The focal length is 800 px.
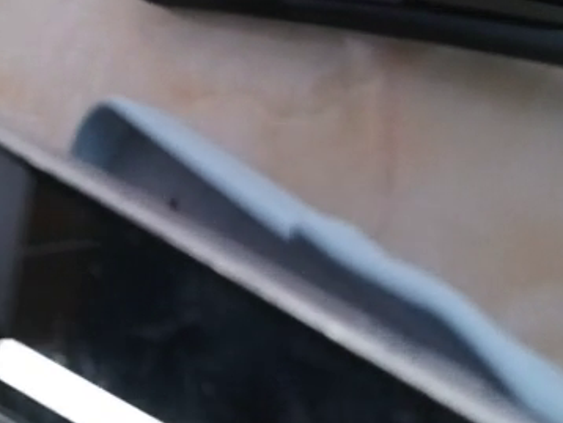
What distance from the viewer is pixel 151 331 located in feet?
0.264

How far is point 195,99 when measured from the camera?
20.1 cm

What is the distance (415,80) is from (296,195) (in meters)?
0.036

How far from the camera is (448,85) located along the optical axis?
0.158 metres

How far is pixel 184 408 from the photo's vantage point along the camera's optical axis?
78 millimetres

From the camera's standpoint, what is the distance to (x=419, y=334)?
84mm

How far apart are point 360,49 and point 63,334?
0.107m

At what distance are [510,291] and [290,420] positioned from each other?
0.081 metres

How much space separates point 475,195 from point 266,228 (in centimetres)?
5.4

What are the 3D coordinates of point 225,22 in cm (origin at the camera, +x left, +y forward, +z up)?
(1.4, 20.0, 4.7)

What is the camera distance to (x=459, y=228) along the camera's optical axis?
150mm

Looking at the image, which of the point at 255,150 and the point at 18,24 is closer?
the point at 255,150

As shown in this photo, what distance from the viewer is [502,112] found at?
15.0 cm

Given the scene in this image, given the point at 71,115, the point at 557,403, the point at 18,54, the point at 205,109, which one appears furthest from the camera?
the point at 18,54

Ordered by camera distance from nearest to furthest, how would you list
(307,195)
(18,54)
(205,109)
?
(307,195), (205,109), (18,54)

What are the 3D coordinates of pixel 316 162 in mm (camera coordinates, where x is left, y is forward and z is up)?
(-8, 174, 11)

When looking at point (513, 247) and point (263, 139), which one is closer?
point (513, 247)

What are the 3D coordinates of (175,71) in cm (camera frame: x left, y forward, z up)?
(2.7, 20.8, 3.7)

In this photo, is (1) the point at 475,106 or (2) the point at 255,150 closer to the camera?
(1) the point at 475,106

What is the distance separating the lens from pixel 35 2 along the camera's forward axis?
259mm

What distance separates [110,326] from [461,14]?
9.6cm

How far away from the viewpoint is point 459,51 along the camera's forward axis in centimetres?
15.7

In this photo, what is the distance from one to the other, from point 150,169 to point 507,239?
66 mm
